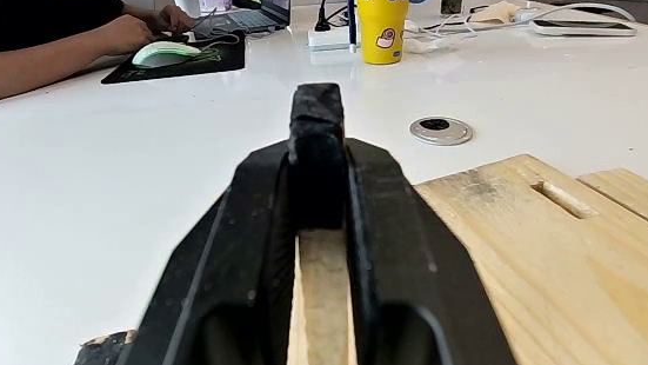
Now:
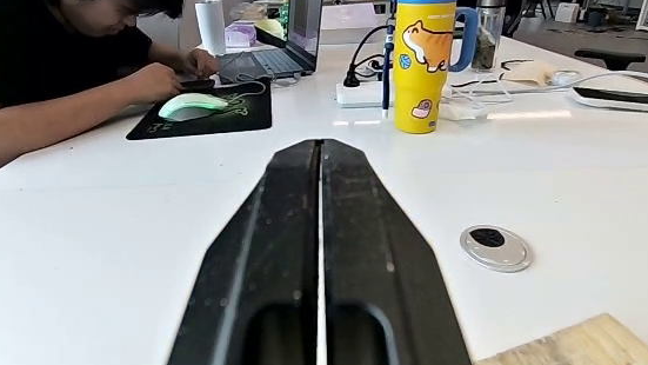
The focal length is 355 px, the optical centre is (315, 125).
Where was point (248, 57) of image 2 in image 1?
[223, 17]
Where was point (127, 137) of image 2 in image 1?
[102, 81]
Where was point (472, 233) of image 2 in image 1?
[421, 123]
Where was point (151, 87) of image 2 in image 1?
[122, 37]
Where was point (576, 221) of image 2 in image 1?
[517, 110]
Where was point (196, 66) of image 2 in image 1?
[170, 22]
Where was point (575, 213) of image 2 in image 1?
[518, 105]
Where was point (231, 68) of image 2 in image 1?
[205, 25]
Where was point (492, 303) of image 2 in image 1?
[431, 165]
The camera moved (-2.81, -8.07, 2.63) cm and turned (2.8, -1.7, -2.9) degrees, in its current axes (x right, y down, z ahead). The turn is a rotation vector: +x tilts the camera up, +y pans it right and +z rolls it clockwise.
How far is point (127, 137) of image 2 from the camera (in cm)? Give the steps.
In image 1: (102, 81)
Lens distortion: small
Without the rotation = (102, 81) rotated by (-2.8, 1.7, 2.9) degrees = (119, 89)
Shift in y = 89 - 137 = -48 px
Pixels from centre = 89 - 125 = -36 px
Depth = (focal length × move down - pixels from centre × move ahead) / shift = (355 × (-8.07) - (-36) × 2.63) / (-48) = (-2864.85 - (-94.68)) / (-48) = -2770.17 / (-48) = 57.7 cm
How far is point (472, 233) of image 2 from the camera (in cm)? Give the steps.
In image 1: (421, 123)
Lens distortion: small
Without the rotation = (421, 123) rotated by (-2.8, 1.7, 2.9) degrees = (432, 146)
Shift in y = 146 - 233 = -87 px
Pixels from centre = 146 - 125 = 21 px
Depth = (focal length × move down - pixels from centre × move ahead) / shift = (355 × (-8.07) - 21 × 2.63) / (-87) = (-2864.85 - 55.23) / (-87) = -2920.08 / (-87) = 33.6 cm
